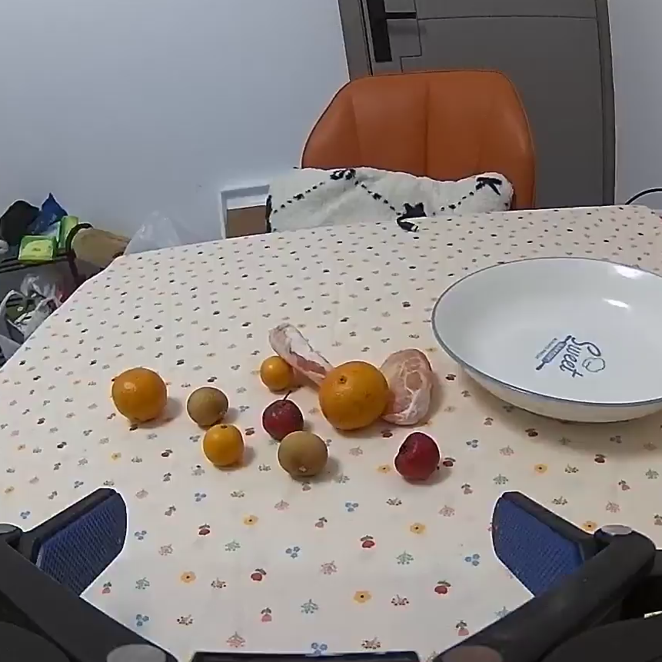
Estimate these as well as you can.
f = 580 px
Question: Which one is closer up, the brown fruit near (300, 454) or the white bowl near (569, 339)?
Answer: Looks like the brown fruit.

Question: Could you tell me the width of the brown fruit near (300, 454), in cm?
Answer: 2.7 centimetres wide.

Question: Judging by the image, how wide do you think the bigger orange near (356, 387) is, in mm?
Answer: I'd estimate 42 millimetres.

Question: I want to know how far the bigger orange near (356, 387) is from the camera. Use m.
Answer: 0.337 metres or so.

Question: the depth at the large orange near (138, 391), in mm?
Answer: Roughly 384 millimetres.

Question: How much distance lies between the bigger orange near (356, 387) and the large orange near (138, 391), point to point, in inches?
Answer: It comes to 6.0 inches.

